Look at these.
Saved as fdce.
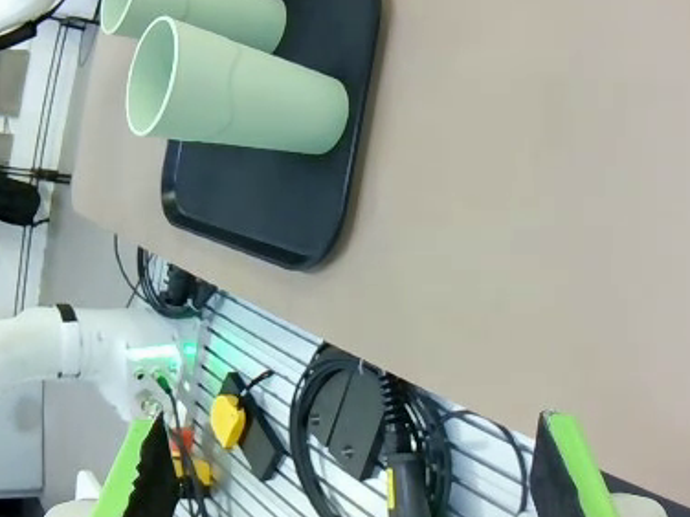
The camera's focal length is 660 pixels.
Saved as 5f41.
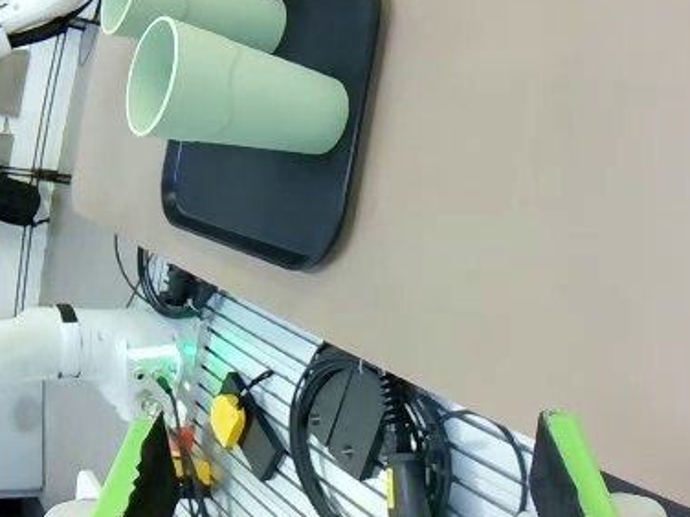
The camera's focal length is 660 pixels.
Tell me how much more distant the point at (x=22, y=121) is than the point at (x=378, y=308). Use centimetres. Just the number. 346.3
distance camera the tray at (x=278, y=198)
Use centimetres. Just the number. 59.4
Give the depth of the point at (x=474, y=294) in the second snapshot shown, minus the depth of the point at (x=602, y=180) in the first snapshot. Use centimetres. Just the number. 6.6
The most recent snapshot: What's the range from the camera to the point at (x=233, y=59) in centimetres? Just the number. 44.6
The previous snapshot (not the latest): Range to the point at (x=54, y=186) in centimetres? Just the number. 411.3
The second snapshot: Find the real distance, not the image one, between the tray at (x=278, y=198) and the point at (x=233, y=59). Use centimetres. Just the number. 17.1
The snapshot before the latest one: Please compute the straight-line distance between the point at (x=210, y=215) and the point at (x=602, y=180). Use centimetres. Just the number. 44.3
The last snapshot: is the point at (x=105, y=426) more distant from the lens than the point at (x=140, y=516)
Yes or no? yes
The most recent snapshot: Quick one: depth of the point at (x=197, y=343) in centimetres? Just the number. 97.7
